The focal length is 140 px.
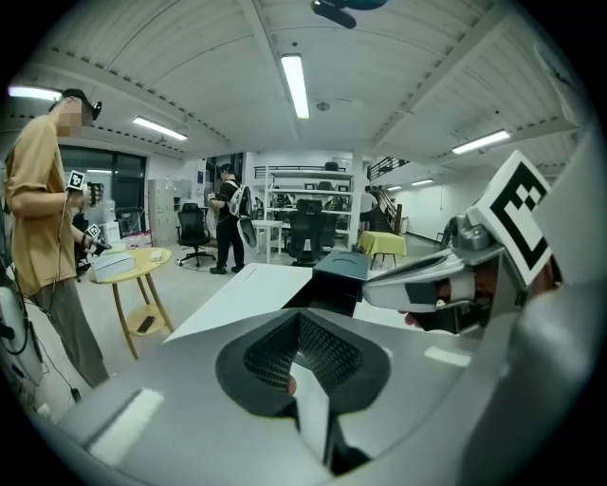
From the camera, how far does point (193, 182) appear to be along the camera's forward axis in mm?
4128

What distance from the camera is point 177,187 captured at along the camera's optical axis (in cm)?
331.4

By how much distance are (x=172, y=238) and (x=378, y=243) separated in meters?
5.021

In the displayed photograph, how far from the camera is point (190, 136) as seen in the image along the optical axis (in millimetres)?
2551

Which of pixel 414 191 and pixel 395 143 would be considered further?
pixel 414 191

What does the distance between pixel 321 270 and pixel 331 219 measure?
83.94 inches

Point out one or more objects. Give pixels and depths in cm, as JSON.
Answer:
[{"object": "box", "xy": [340, 270], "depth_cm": 38.8}]

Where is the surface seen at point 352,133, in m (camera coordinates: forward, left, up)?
(2.735, -1.235, 2.467)

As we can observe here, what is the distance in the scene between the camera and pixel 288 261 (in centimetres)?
277.7

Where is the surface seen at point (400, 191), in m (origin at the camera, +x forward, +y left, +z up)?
(5.717, -4.805, 2.307)

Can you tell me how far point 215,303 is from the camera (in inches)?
12.56

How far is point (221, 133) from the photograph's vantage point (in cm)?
275.2

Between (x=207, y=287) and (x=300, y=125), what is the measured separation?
348.5 centimetres

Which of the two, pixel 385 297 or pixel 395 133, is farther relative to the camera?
pixel 395 133

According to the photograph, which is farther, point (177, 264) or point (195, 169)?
point (195, 169)

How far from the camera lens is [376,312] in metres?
0.307

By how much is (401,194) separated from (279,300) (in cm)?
755.0

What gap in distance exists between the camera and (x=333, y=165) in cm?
281.5
